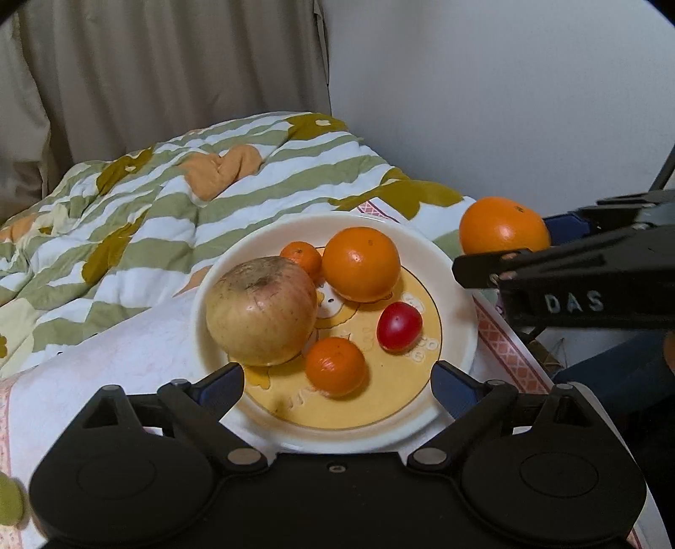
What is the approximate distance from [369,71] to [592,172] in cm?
73.9

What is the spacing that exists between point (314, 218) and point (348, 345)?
12.8cm

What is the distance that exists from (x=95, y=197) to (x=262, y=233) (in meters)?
0.857

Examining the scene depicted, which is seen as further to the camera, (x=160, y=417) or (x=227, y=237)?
(x=227, y=237)

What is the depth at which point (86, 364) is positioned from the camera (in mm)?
208

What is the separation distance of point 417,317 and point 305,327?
77 millimetres

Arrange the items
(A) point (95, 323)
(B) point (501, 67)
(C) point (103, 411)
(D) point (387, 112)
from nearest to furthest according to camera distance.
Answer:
(C) point (103, 411) < (A) point (95, 323) < (B) point (501, 67) < (D) point (387, 112)

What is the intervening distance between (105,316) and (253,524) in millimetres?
517

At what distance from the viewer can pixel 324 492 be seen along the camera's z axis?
52mm

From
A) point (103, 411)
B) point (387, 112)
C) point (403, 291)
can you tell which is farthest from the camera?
point (387, 112)

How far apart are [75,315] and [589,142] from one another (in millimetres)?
1022

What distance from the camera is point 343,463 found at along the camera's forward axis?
0.062 meters

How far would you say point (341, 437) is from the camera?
0.163 meters

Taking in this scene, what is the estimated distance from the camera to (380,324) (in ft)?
0.695

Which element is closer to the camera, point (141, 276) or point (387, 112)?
point (141, 276)

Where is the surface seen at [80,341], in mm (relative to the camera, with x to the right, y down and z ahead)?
(-454, 82, 413)

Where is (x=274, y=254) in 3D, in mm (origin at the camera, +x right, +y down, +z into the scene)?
(-54, -34, 263)

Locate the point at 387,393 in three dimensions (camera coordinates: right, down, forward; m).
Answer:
(0.032, 0.065, 0.199)

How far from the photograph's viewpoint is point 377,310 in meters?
0.240

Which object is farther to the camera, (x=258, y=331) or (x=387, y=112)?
(x=387, y=112)

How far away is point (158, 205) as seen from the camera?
581 millimetres

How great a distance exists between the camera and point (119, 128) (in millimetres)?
888

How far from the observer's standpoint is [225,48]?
2.840 feet
